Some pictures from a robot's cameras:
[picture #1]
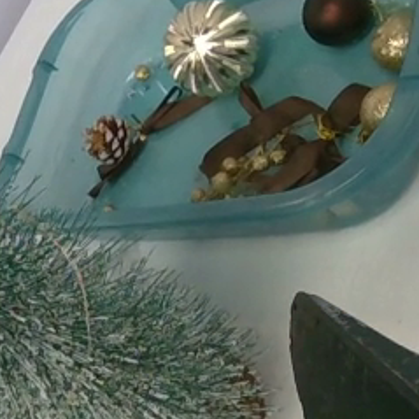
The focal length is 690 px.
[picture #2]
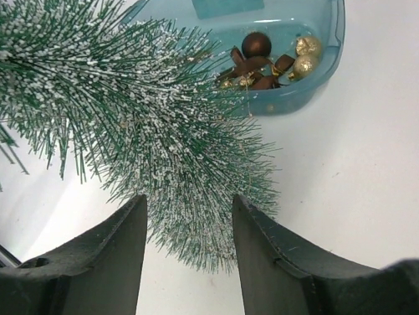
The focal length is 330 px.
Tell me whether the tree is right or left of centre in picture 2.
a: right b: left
b

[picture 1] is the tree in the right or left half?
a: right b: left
b

